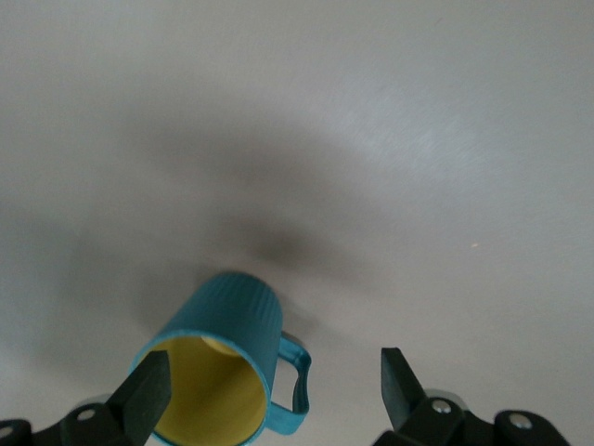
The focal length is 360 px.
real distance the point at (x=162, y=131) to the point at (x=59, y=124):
8 centimetres
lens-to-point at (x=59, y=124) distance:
26 centimetres
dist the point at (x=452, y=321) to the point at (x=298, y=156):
17 centimetres
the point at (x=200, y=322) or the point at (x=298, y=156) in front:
The point at (x=200, y=322)
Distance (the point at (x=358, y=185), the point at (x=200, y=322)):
14 centimetres
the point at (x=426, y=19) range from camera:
23 centimetres
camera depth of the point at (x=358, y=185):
25 centimetres
